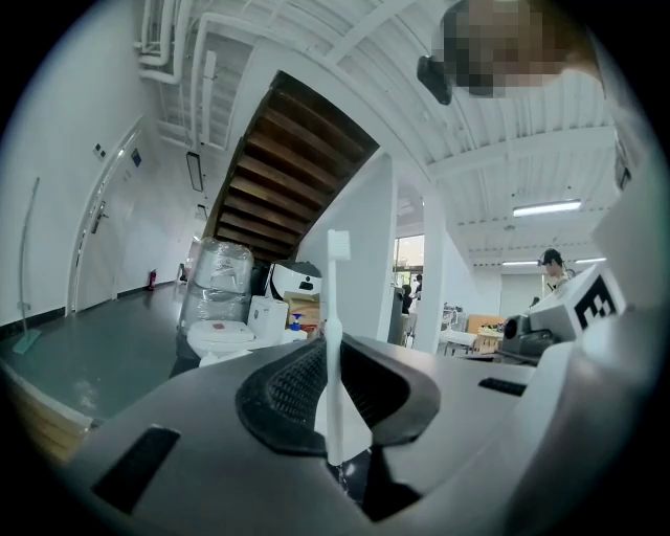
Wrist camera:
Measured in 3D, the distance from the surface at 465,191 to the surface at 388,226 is 6 feet.
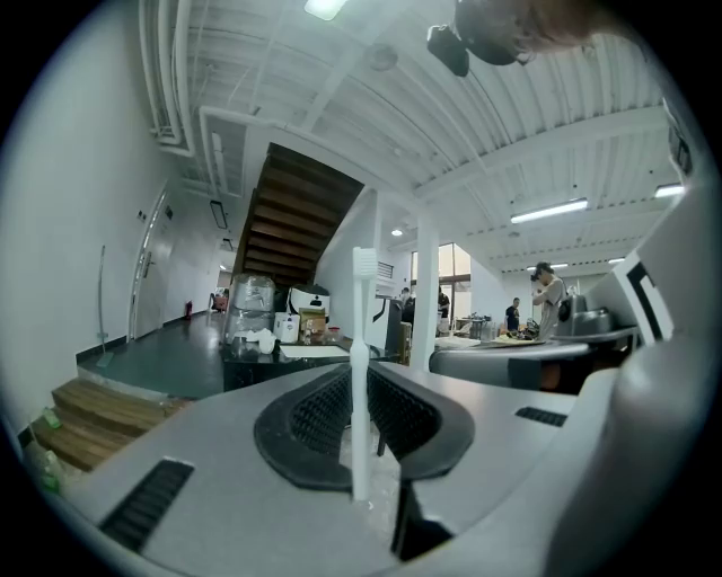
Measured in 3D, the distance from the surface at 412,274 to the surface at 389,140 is 14 feet.
